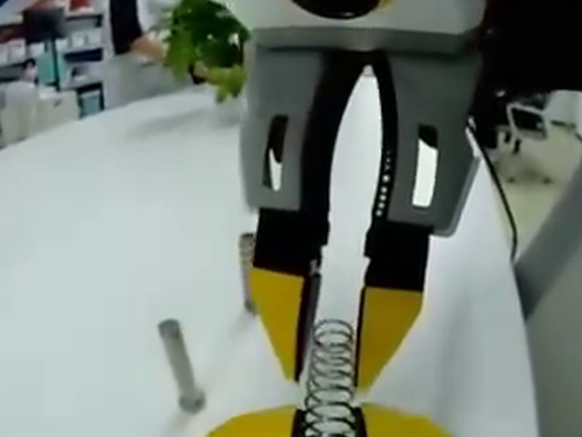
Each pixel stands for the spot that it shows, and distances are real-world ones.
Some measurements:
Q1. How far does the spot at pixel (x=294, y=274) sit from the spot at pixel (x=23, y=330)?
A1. about 25.4 cm

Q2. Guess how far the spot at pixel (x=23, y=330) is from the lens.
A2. about 25.2 cm

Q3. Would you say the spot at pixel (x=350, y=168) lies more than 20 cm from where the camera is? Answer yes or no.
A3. yes

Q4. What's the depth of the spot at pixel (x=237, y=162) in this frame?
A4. about 60.9 cm

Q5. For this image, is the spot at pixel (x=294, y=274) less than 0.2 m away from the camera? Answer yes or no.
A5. yes

